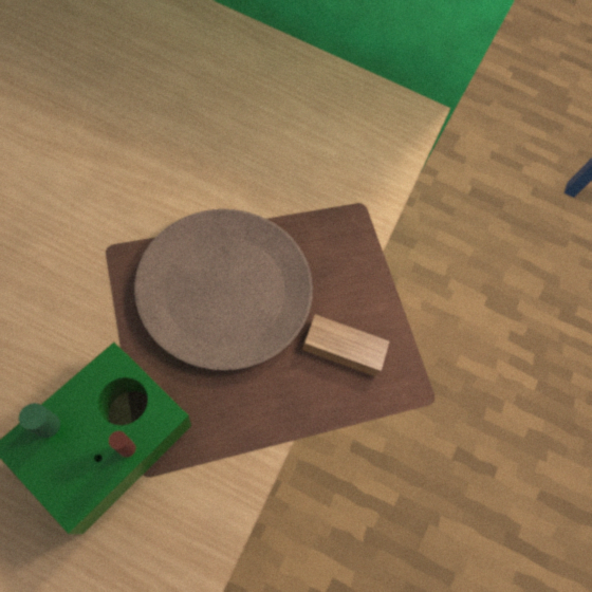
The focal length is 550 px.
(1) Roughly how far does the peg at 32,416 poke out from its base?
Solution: 50 millimetres.
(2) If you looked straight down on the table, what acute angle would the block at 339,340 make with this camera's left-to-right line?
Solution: 19 degrees.
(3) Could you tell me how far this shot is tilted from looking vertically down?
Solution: 24 degrees.
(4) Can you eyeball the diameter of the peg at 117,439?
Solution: 17 millimetres.
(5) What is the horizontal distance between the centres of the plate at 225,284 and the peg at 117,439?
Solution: 231 millimetres.
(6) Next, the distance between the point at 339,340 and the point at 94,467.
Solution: 312 millimetres.
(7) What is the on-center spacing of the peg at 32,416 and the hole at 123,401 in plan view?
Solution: 78 millimetres.
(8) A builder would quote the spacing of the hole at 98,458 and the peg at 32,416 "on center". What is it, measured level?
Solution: 64 millimetres.
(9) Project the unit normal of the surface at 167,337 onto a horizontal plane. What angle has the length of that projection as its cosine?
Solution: 63 degrees.
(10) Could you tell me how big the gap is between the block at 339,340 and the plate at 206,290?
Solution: 8 millimetres.
